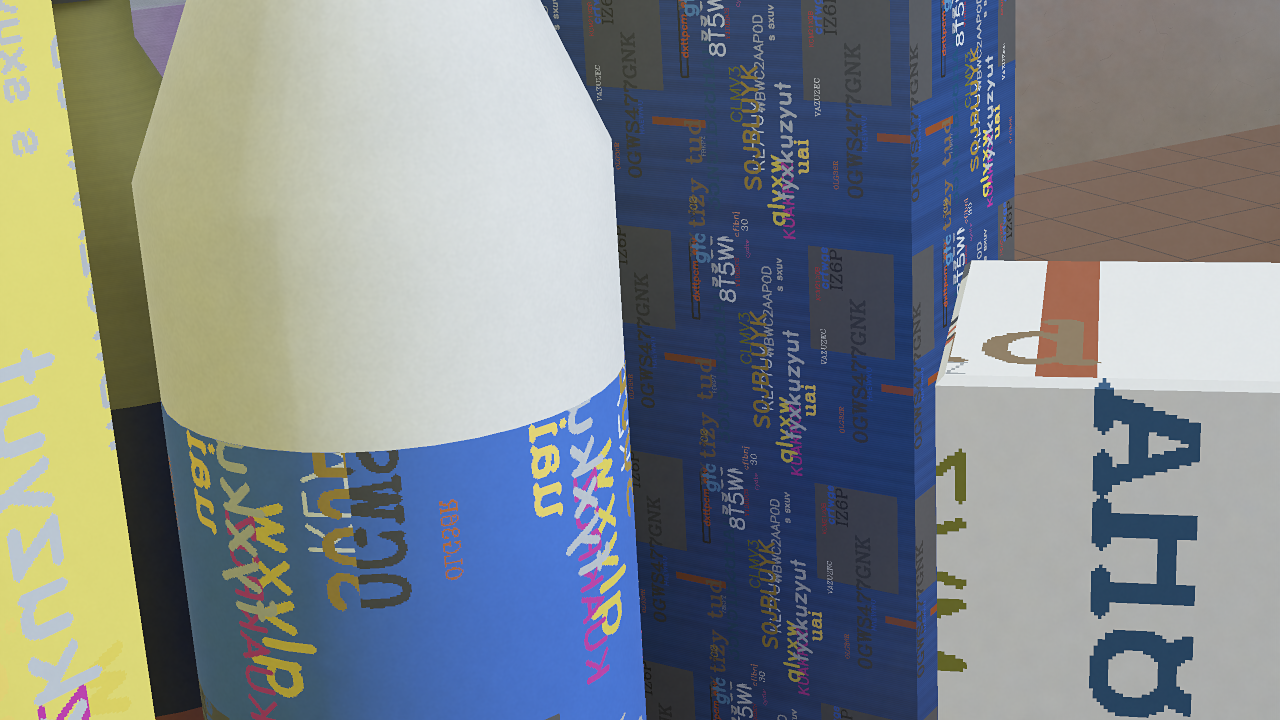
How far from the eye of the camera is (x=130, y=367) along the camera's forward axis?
385 millimetres

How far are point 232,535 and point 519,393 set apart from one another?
0.165ft

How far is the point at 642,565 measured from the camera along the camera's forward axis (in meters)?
0.446

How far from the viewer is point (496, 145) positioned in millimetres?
296

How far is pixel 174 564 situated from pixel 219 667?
78 millimetres

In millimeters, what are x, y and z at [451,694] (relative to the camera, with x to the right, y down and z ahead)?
(-29, 52, 313)

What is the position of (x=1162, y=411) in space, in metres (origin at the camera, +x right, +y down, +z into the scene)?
(0.047, 0.005, 0.183)

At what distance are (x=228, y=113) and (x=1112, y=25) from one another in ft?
8.829

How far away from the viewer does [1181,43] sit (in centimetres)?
282.5

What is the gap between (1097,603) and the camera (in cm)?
19.0

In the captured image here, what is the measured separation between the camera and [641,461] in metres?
0.438

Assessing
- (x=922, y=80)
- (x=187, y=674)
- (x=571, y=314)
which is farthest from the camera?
(x=187, y=674)

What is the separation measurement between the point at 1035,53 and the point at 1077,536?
2797 mm

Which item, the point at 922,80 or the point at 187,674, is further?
the point at 187,674

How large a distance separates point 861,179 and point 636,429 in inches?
3.19

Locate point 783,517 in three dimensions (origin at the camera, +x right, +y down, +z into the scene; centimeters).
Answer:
(3.0, 3.3, 42.2)

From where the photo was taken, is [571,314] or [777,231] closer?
[571,314]

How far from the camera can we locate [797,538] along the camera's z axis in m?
0.421

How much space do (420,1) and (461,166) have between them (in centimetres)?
2.5

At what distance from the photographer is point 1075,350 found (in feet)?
0.629

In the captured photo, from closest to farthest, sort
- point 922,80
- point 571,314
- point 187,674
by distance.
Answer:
1. point 571,314
2. point 922,80
3. point 187,674

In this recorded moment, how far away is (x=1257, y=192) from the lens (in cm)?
101.8

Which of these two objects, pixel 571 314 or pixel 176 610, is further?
pixel 176 610
